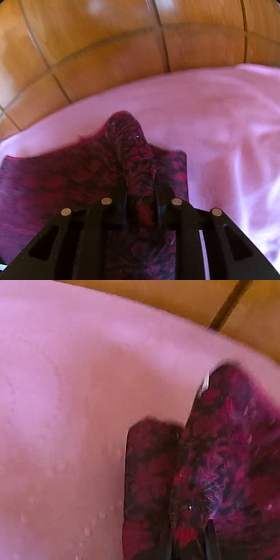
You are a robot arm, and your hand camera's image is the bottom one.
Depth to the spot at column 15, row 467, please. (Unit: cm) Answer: 14.7 centimeters
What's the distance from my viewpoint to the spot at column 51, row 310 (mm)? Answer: 301 millimeters
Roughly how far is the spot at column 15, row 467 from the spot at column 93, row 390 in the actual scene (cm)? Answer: 9.3 centimeters
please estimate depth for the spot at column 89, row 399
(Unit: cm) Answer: 20.9 centimeters
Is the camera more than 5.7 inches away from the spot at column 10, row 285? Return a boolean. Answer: true
